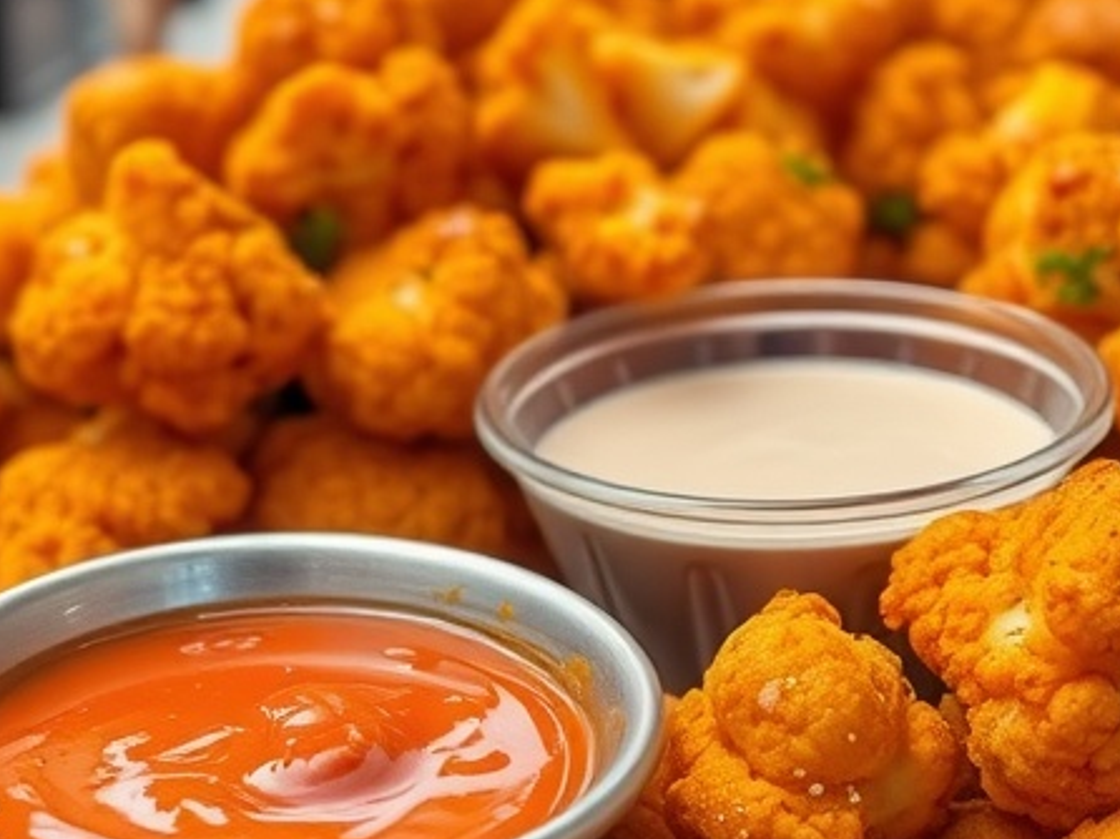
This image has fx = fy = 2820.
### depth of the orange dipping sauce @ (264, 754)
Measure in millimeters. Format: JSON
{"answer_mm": 259}

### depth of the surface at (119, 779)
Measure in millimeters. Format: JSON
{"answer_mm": 257}

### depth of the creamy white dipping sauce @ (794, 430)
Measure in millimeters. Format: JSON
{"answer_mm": 326}

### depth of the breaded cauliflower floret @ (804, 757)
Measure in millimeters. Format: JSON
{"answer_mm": 249}

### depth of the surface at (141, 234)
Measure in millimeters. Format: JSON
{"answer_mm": 314}

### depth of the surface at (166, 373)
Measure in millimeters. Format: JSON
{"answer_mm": 307}

